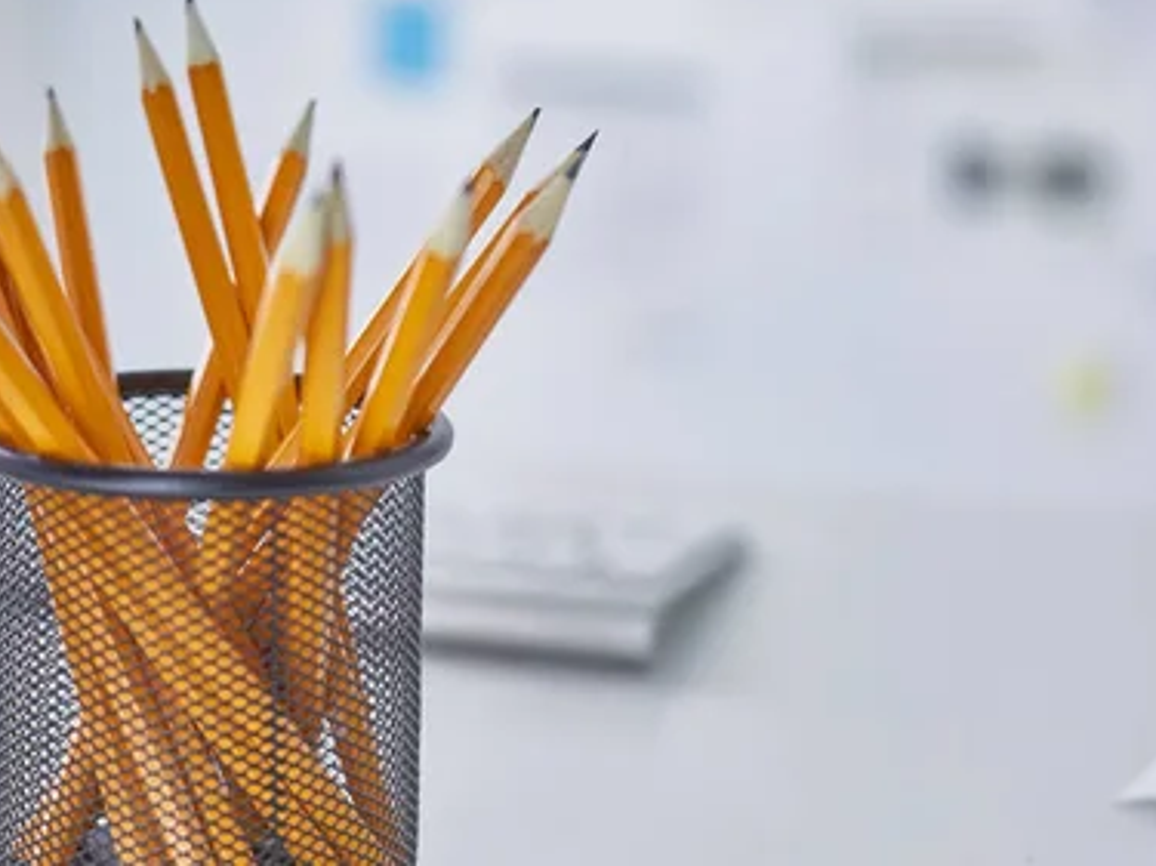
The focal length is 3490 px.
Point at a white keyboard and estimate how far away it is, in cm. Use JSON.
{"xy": [463, 553], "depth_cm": 93.5}
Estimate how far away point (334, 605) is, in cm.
66.0
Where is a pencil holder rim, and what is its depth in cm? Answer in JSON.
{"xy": [195, 476], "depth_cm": 64.0}
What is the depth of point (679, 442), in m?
1.967
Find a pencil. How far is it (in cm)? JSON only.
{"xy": [131, 562], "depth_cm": 64.3}
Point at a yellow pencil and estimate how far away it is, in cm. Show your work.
Position in the image: (75, 229)
Endpoints: (50, 87), (109, 371)
Size in the image = sqrt((109 - 50)^2 + (371 - 87)^2) = 290 px
True size: about 5.6 cm
Distance = focal length * true size / size in the image = 3490 * 5.6 / 290 = 67.4 cm
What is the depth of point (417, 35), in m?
2.024
